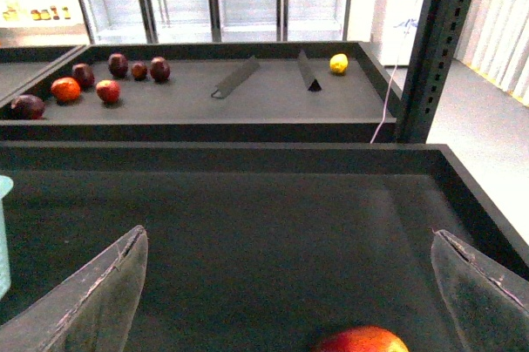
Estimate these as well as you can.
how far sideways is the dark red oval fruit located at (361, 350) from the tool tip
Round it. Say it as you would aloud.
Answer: right: eleven centimetres
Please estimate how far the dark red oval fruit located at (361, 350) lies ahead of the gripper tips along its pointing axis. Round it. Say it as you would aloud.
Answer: sixteen centimetres
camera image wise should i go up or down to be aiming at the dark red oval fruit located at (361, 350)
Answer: down
